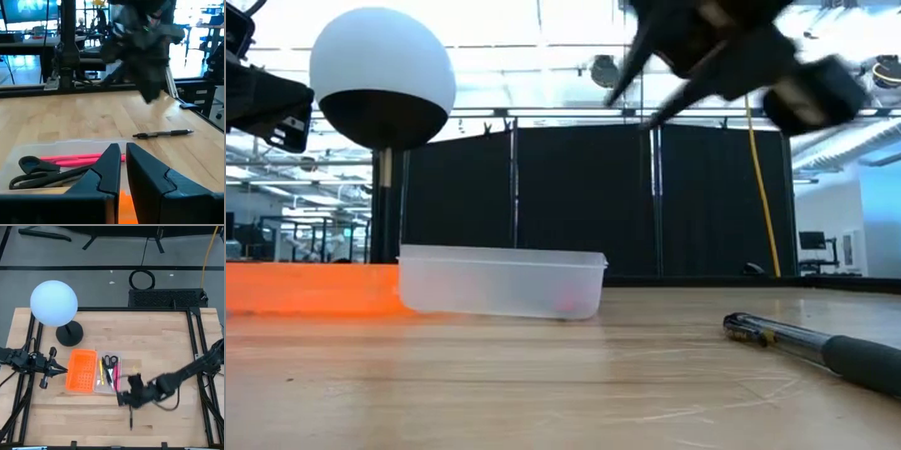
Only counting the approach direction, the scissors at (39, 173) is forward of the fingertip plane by 0.170 m.
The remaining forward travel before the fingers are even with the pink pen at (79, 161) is 0.197 m.
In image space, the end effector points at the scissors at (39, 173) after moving down.
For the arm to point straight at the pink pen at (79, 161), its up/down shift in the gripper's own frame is 0.136 m down.
